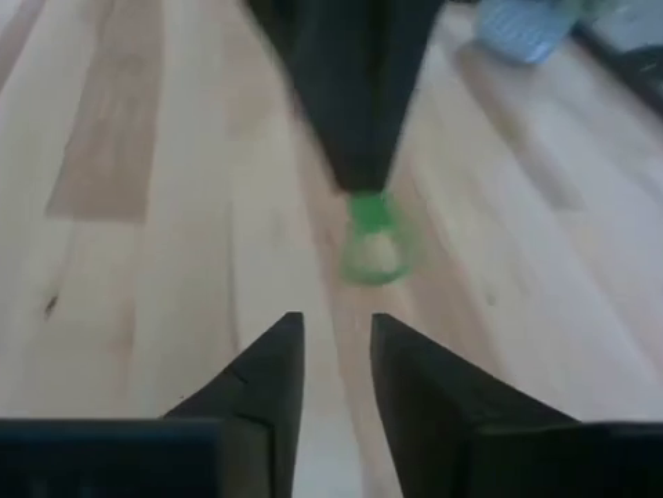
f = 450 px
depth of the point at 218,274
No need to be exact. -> 21cm
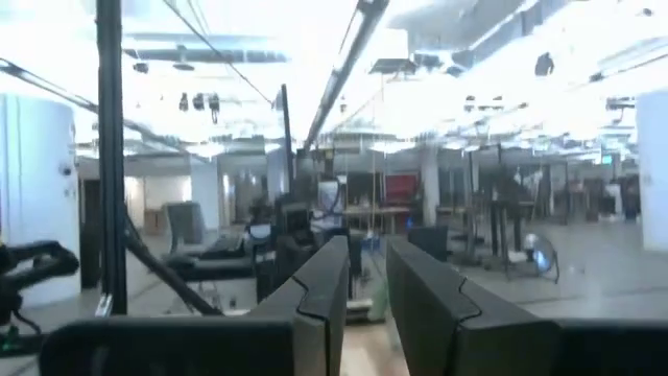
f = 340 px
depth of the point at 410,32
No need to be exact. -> 353cm
